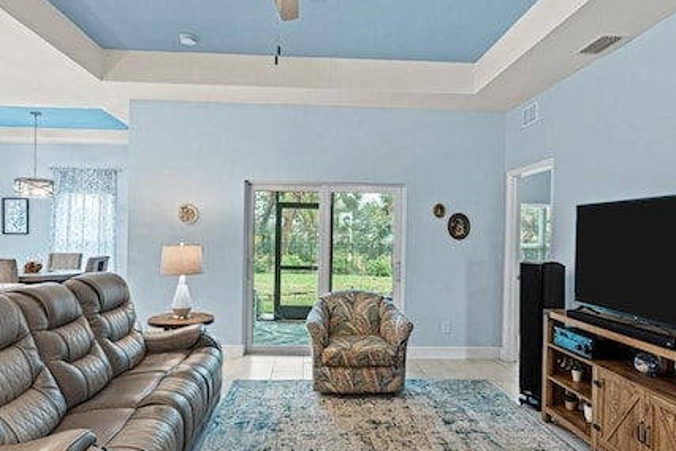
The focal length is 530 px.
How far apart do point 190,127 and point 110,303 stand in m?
2.56

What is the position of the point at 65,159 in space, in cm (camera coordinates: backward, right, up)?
(-834, -435, 106)

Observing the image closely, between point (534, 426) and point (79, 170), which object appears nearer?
point (534, 426)

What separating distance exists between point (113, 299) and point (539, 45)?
364cm

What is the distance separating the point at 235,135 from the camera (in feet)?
19.1

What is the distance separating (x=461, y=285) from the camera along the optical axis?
6003mm

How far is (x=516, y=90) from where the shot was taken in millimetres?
5152

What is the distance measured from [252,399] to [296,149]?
9.06 feet

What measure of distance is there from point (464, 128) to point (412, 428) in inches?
138

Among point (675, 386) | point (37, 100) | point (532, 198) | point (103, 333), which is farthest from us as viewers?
point (532, 198)

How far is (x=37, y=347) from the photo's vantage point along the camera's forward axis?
2.77m

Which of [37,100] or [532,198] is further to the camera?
[532,198]

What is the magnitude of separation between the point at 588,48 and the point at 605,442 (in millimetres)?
2731

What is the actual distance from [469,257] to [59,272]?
17.3ft

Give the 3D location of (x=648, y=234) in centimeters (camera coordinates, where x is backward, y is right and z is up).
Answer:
(-313, 182, -6)

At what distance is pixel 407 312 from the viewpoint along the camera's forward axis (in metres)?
5.95

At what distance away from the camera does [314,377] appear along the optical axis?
4552 mm

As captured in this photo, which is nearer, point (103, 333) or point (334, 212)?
point (103, 333)

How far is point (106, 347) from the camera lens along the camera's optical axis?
11.4ft

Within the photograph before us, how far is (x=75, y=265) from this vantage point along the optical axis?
289 inches

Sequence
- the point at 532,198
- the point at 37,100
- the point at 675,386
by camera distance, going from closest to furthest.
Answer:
the point at 675,386 → the point at 37,100 → the point at 532,198

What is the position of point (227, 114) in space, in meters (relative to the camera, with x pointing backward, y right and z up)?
(-5.80, -1.22, 1.22)

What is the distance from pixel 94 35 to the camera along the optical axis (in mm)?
4572
